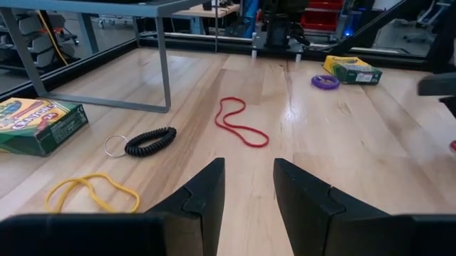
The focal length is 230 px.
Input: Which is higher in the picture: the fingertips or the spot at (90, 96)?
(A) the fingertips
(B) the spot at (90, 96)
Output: (B)
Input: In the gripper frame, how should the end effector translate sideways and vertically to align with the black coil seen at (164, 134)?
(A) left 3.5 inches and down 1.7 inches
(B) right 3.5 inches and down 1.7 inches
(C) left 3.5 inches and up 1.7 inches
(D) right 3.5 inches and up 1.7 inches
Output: (A)
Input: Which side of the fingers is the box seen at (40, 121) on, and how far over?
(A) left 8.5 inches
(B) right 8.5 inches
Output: (A)
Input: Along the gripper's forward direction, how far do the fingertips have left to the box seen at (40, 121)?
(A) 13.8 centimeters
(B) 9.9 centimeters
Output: (A)
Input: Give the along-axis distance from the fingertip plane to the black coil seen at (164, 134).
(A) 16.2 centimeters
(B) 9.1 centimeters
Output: (A)
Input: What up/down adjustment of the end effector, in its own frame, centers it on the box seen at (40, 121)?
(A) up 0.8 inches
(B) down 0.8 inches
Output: (B)
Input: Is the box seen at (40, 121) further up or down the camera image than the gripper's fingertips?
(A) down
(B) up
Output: (B)
